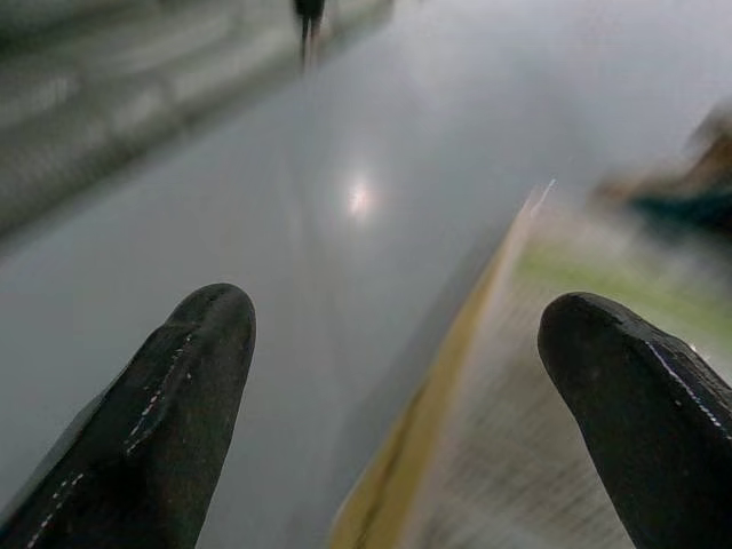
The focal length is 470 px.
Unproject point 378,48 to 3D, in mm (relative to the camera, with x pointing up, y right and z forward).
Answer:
(166, 6, 334)

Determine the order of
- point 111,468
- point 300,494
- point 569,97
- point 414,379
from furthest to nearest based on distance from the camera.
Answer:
point 569,97, point 414,379, point 300,494, point 111,468

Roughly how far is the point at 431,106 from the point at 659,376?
0.239 metres

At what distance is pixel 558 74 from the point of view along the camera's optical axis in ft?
1.100

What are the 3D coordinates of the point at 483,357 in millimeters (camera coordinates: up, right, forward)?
(-26, 37, 151)

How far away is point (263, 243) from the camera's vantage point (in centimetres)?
17.9

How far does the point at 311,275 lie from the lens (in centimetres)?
16.9

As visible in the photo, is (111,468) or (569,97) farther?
(569,97)

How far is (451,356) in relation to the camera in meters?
0.150

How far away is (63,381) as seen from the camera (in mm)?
130

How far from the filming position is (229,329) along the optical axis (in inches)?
3.34

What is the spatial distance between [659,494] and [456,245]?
131 mm

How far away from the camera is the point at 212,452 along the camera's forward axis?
0.249ft

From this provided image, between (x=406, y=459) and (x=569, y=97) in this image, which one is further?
(x=569, y=97)

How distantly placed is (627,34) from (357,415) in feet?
1.513

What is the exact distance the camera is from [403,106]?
273 mm

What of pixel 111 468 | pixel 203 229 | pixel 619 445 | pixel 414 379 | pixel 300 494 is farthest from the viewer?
pixel 203 229

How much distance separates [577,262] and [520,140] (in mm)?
98

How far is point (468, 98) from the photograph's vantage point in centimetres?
28.9

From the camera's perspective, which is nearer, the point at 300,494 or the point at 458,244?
the point at 300,494

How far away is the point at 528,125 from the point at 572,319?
0.212 metres

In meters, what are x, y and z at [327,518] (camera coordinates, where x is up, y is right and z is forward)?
(-0.059, -0.010, 0.113)

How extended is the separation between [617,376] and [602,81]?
1.080 feet
